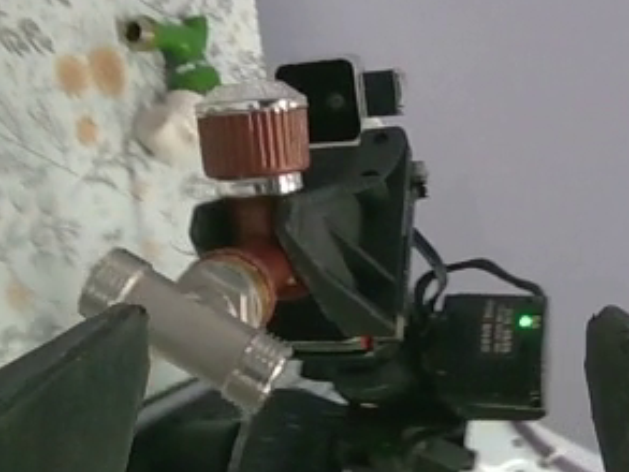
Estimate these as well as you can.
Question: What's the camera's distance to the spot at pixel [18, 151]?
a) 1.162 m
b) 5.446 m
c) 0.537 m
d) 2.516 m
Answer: c)

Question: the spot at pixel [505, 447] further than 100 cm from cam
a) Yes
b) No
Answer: b)

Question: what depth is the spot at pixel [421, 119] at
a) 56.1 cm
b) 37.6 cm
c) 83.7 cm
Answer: c)

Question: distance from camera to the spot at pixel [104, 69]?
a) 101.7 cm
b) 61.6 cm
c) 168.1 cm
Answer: b)

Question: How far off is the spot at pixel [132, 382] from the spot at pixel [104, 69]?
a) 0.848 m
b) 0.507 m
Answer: b)

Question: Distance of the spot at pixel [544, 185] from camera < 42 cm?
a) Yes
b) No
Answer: b)

